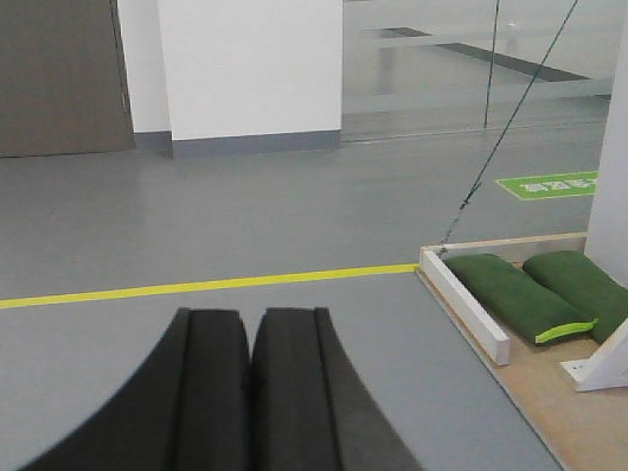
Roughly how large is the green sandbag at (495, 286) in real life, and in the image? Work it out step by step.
True span ≈ 41.2 cm
Edge pixels: (451, 257), (570, 335)
Apparent span = √((570 - 451)² + (335 - 257)²) = 142 px
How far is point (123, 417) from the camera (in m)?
0.09
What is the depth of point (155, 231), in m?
2.33
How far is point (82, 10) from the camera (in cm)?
310.8
